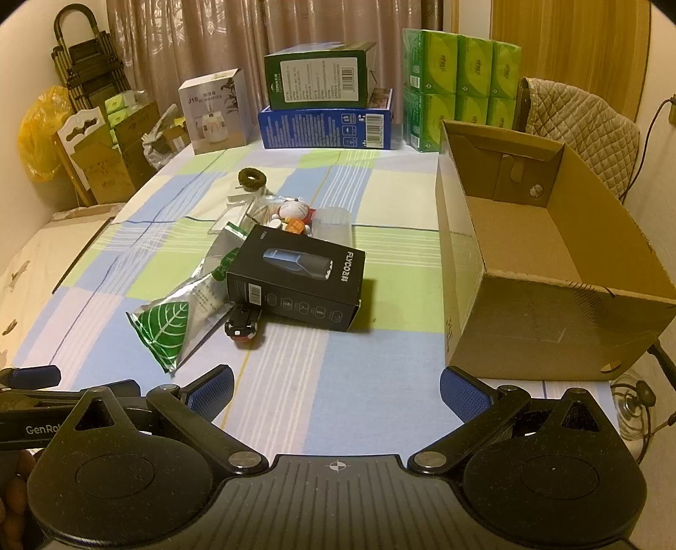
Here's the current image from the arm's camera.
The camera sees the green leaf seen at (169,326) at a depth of 0.29m.
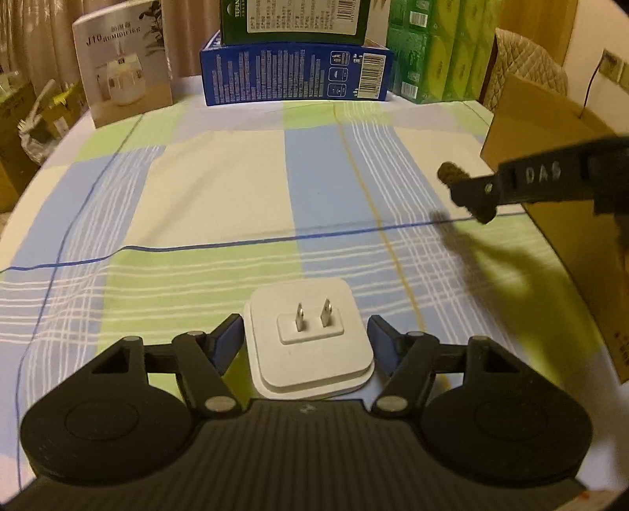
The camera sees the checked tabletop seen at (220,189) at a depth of 0.25m.
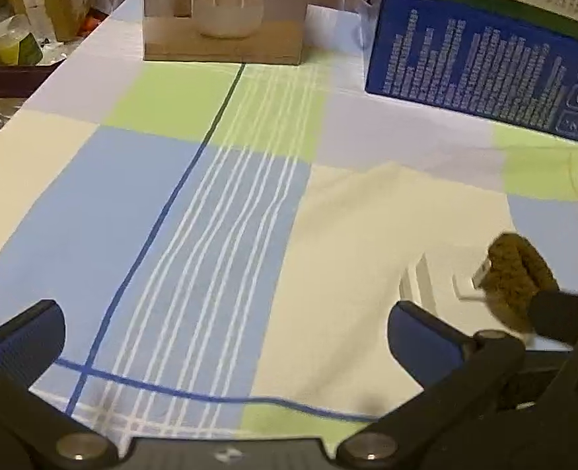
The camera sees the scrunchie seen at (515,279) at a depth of 0.20m.
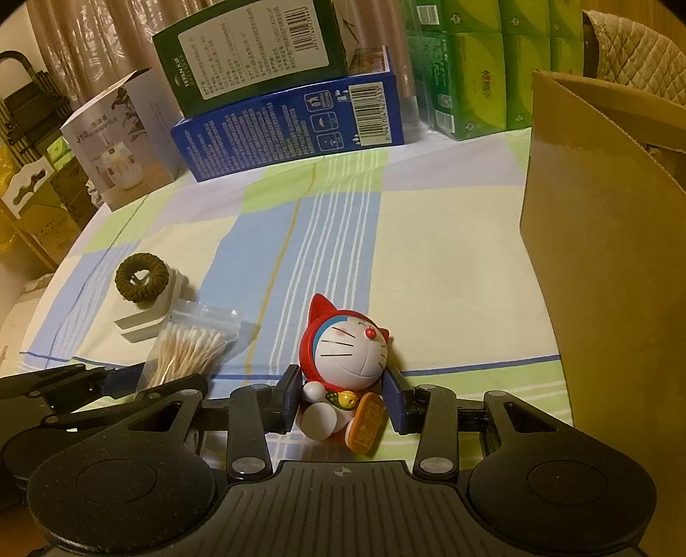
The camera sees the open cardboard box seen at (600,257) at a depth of 0.10m.
